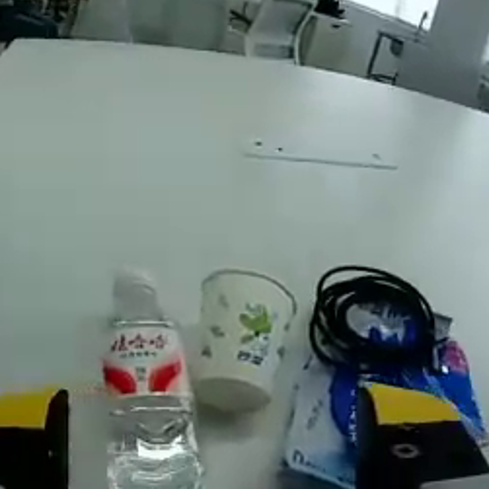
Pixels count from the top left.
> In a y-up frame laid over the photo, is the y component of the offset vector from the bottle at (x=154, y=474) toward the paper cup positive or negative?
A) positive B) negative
A)
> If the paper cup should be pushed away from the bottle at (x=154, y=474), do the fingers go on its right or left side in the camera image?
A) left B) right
A)
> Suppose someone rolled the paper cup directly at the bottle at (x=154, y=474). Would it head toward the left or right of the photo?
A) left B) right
A)
